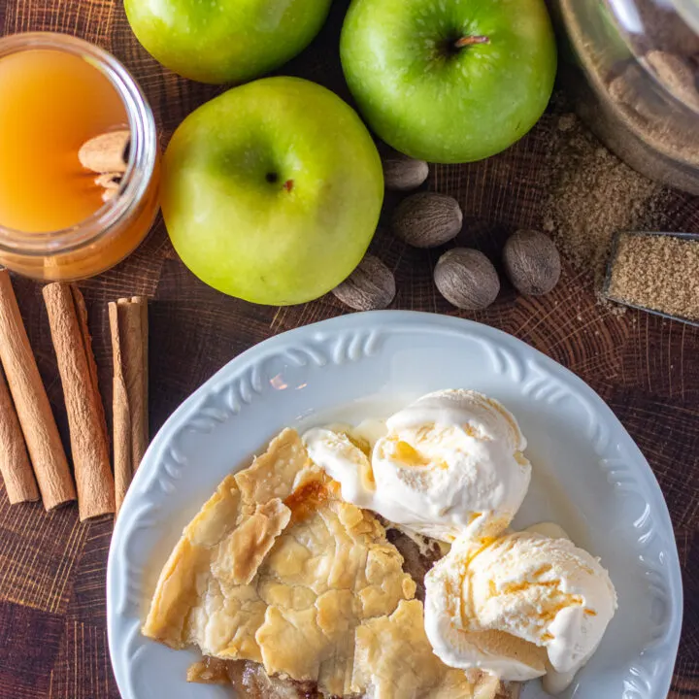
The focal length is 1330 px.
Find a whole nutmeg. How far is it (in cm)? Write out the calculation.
Location: (427, 219)
Endpoints: (391, 224), (462, 215)
Apparent size = √((462 - 391)² + (224 - 215)²) = 72 px
True size ≈ 2.5 cm
Distance = focal length × true size / apparent size = 1330 × 2.5 / 72 = 46.2 cm
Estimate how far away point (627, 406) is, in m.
0.480
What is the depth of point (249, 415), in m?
0.468
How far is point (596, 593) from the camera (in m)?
0.432
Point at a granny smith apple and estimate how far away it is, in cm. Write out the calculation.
Location: (272, 190)
Endpoints: (233, 295), (313, 83)
Apparent size = √((313 - 233)² + (295 - 83)²) = 227 px
True size ≈ 7.4 cm
Distance = focal length × true size / apparent size = 1330 × 7.4 / 227 = 43.4 cm
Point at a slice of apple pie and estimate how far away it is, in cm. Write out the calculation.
Location: (297, 592)
Endpoints: (189, 525), (492, 697)
Apparent size = √((492 - 189)² + (697 - 525)²) = 348 px
True size ≈ 12.1 cm
Distance = focal length × true size / apparent size = 1330 × 12.1 / 348 = 46.2 cm
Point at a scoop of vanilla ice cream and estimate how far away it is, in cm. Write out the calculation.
Location: (434, 466)
Endpoints: (312, 458), (529, 468)
Apparent size = √((529 - 312)² + (468 - 458)²) = 217 px
True size ≈ 7.3 cm
Distance = focal length × true size / apparent size = 1330 × 7.3 / 217 = 44.7 cm
